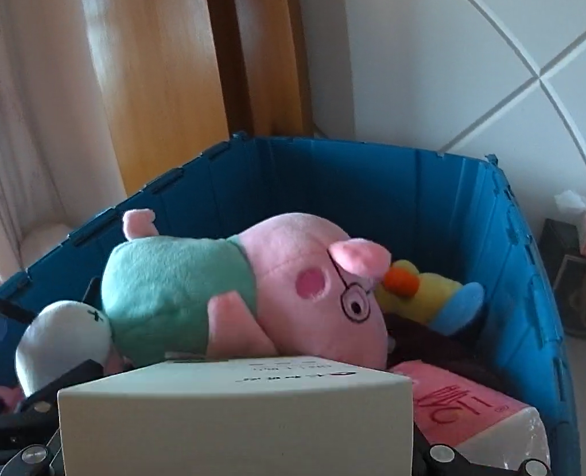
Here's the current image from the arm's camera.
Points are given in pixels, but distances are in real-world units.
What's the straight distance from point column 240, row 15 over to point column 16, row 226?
1.030 m
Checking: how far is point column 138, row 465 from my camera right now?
0.057 m
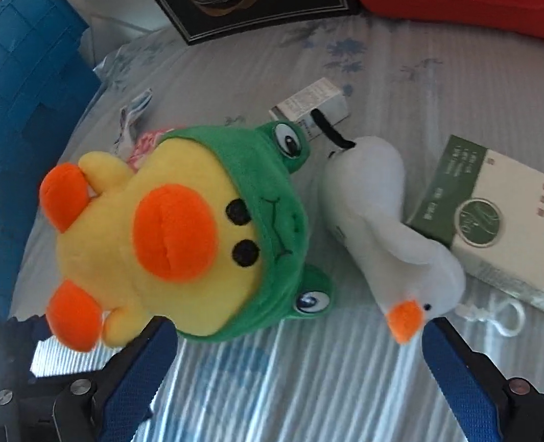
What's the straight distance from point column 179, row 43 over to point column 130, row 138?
0.252 m
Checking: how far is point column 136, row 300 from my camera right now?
0.153 m
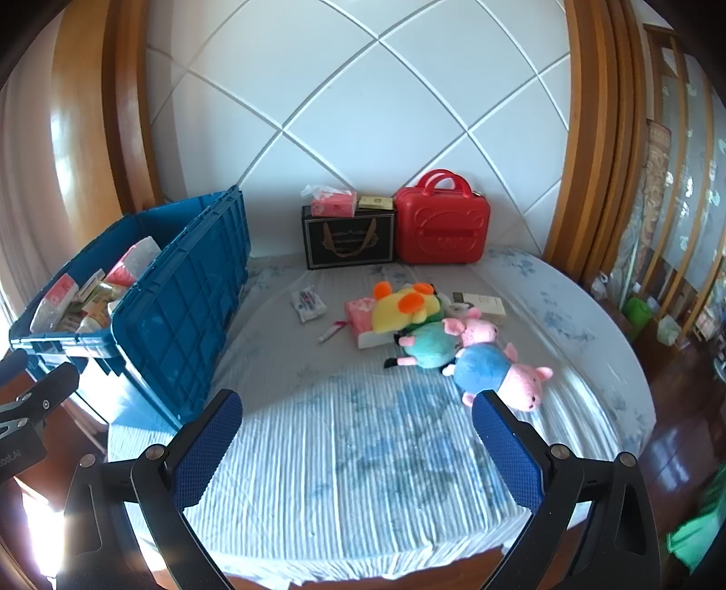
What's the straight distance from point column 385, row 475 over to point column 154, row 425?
0.430 m
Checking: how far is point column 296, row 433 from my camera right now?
0.458 m
